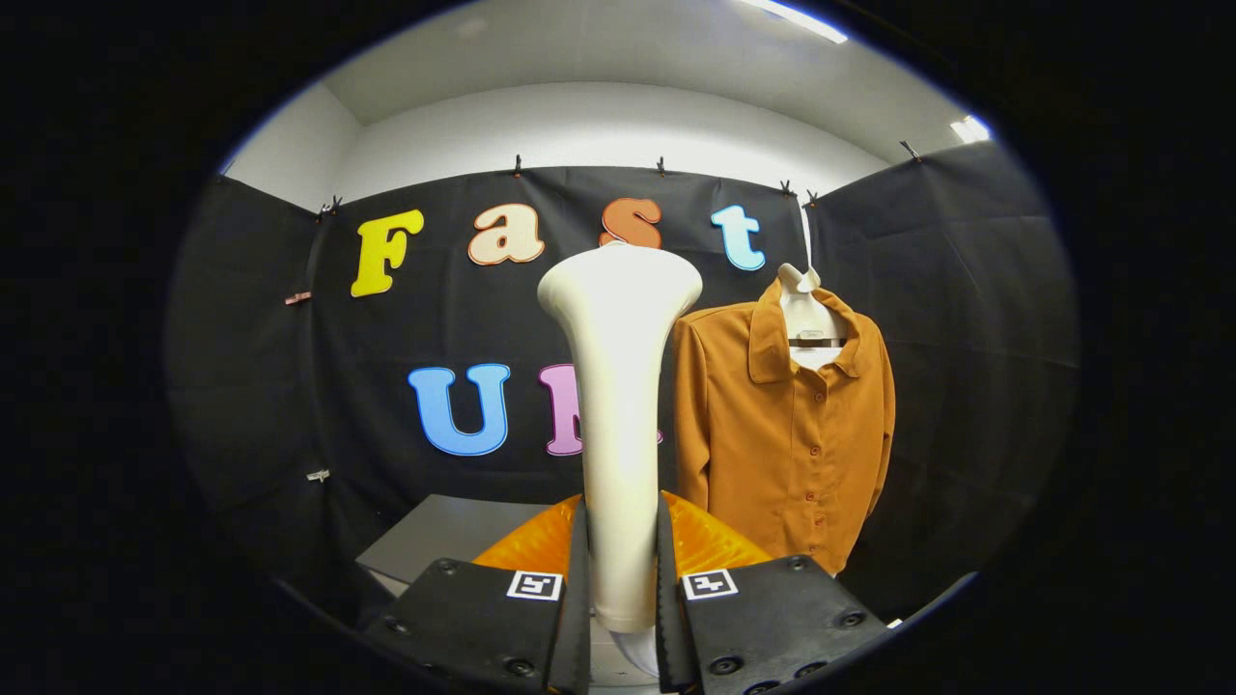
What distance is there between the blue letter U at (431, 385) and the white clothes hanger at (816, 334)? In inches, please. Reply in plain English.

The estimated distance from the white clothes hanger at (816, 334) to the blue letter U at (431, 385) is 37.1 inches.

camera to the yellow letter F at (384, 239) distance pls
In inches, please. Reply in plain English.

The yellow letter F at (384, 239) is at a depth of 28.6 inches.

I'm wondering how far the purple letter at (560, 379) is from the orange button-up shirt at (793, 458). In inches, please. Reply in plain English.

The Euclidean distance from the orange button-up shirt at (793, 458) to the purple letter at (560, 379) measures 25.9 inches.

